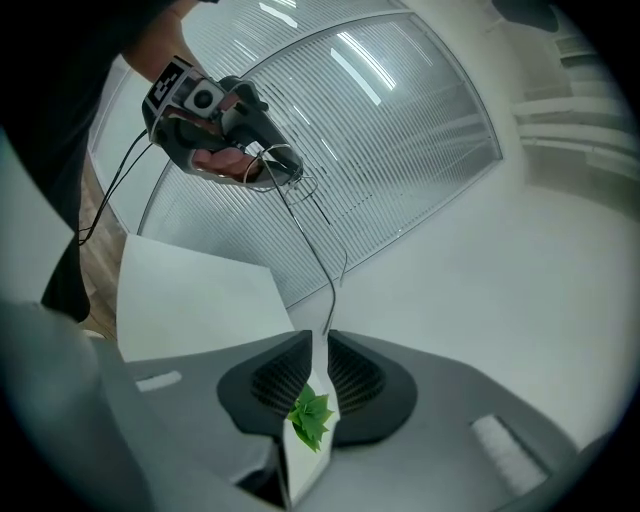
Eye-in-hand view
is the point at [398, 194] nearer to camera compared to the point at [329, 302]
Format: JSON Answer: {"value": true}
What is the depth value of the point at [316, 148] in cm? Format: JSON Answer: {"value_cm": 54.0}
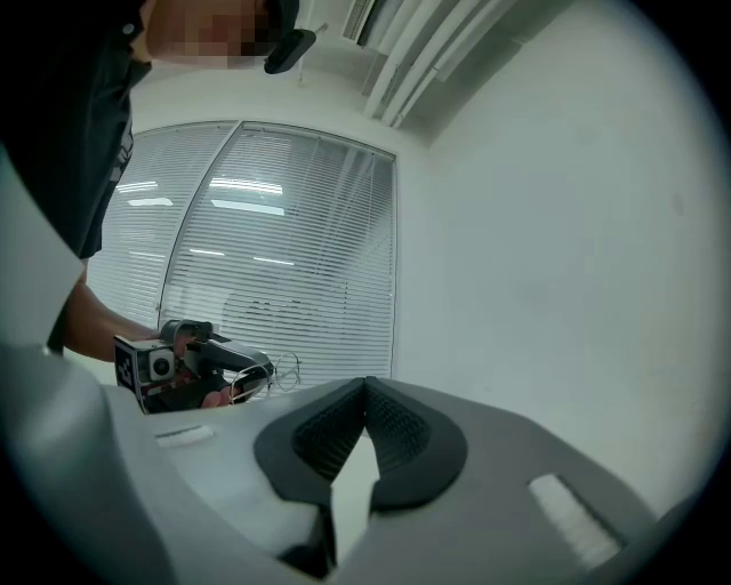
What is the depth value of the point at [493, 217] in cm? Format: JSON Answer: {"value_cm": 55.2}
